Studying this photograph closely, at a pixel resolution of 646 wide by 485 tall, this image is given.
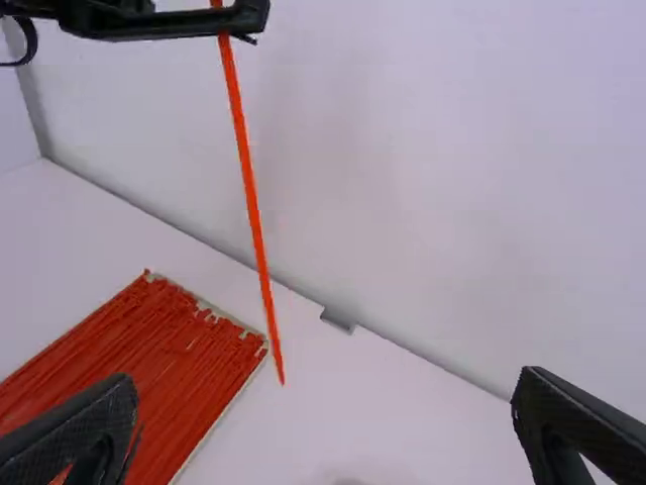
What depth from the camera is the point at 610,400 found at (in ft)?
1.98

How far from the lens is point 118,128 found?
29.47 inches

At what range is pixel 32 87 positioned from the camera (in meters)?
0.78

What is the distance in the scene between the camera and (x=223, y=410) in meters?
0.54

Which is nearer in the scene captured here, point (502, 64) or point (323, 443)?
point (502, 64)

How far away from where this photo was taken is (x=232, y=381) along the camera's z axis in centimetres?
57.7

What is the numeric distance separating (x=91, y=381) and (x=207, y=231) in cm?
34.5

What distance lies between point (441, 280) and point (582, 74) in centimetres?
32.5

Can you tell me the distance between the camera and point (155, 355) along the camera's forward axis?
584 mm

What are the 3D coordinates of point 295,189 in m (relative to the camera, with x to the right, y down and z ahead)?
(-0.047, -0.094, 0.645)

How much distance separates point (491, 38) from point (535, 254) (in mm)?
281

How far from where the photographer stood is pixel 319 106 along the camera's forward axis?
1.810 ft

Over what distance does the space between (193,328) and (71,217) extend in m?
0.35

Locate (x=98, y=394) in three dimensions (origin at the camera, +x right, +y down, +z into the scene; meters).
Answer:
(-0.046, 0.030, 0.080)

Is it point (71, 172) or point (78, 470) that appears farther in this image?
point (71, 172)

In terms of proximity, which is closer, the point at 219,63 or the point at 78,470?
the point at 78,470

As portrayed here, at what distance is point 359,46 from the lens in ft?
1.60

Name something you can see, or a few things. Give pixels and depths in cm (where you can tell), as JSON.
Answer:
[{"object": "tie", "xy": [250, 202]}, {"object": "tray", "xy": [151, 369], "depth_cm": 56.6}]
